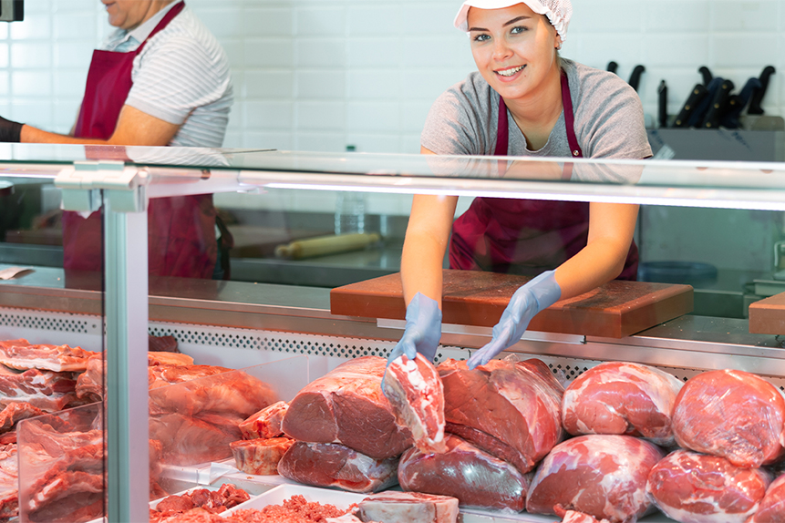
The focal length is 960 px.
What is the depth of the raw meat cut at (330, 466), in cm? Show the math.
Opposite edges: (278, 462), (398, 481)
Real span: about 19.6 cm
Span in pixels = sqrt((398 - 278)^2 + (481 - 462)^2) = 121 px
Distance = focal length * real span / span in pixels = 960 * 19.6 / 121 = 155.5 cm
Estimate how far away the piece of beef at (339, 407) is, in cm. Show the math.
Opposite edges: (281, 429), (409, 429)
Real span: about 20.6 cm
Span in pixels = 409 - 281 = 128 px
Distance = focal length * real span / span in pixels = 960 * 20.6 / 128 = 154.5 cm
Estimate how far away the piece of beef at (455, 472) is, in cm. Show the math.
Opposite edges: (401, 456), (527, 488)
Real span: about 19.9 cm
Span in pixels = sqrt((527 - 401)^2 + (488 - 456)^2) = 130 px
Distance = focal length * real span / span in pixels = 960 * 19.9 / 130 = 147.0 cm
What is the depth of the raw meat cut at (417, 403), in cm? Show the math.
Opposite edges: (396, 357), (444, 451)
Real span: about 15.9 cm
Span in pixels = sqrt((444 - 396)^2 + (451 - 357)^2) = 106 px
Distance = focal length * real span / span in pixels = 960 * 15.9 / 106 = 144.0 cm
